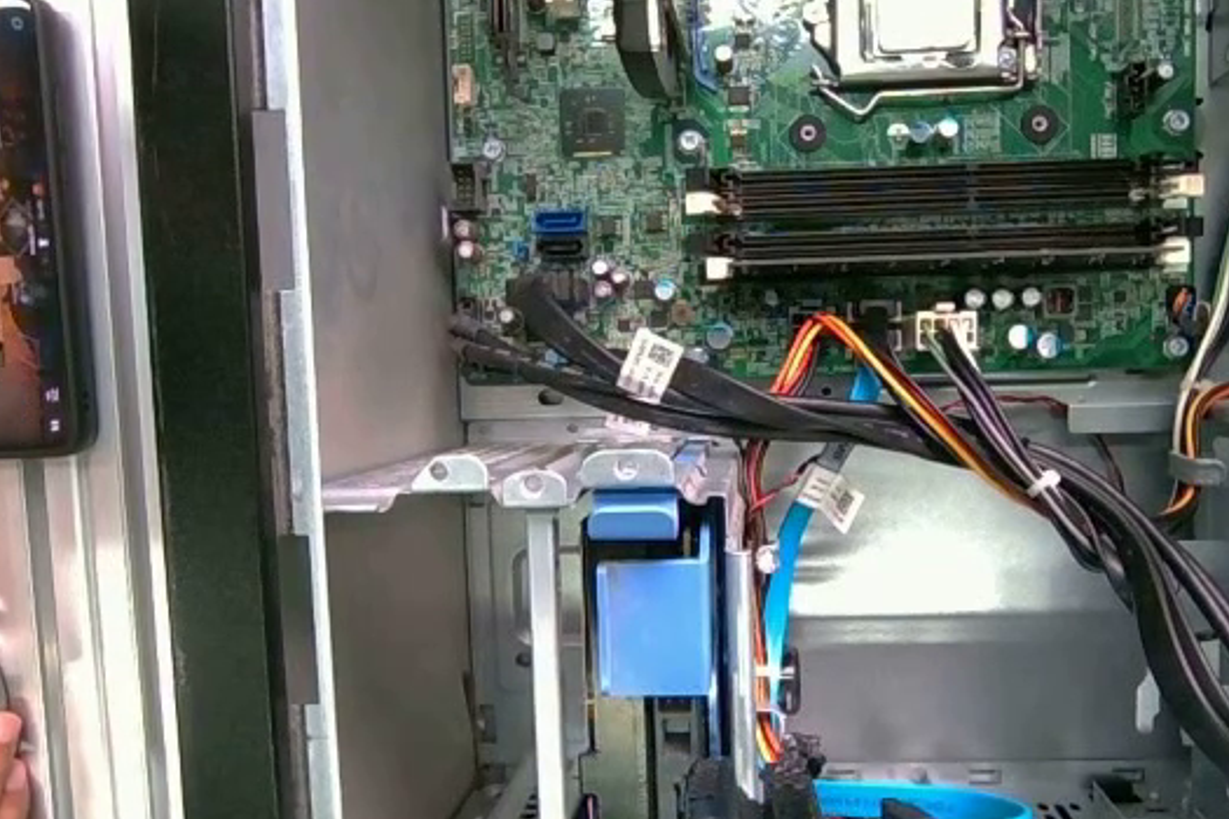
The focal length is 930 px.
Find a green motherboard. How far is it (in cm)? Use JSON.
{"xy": [738, 202], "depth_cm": 29.8}
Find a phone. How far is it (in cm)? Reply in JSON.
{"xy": [17, 377], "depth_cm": 33.6}
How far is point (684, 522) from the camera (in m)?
0.181
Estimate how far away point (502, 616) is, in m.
0.337
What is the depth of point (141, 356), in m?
0.343
